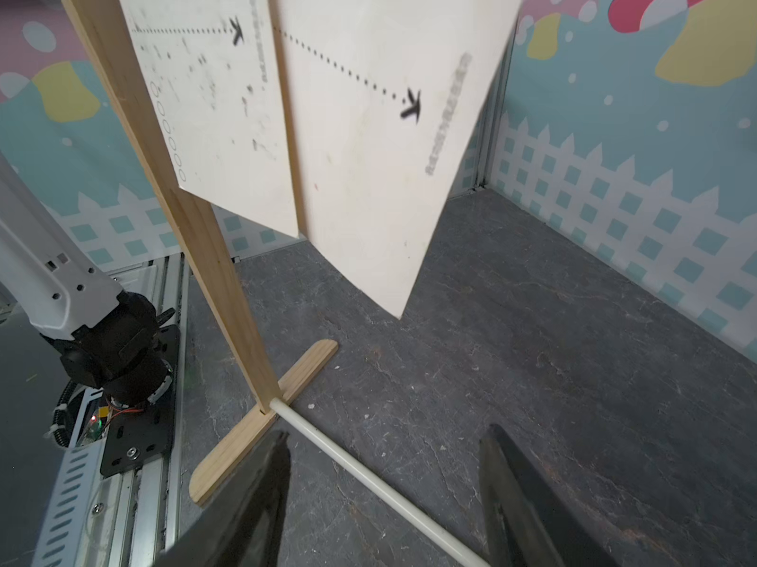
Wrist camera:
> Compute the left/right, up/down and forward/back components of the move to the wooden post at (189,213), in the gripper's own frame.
5.3 inches to the left, 0.9 inches up, 6.1 inches forward
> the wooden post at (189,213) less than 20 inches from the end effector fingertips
yep
